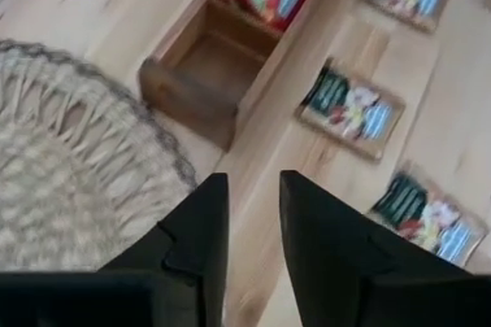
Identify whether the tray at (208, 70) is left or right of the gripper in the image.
left
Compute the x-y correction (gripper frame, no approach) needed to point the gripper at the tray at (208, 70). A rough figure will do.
left 2 cm / down 2 cm
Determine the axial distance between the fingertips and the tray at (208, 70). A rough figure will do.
23 cm
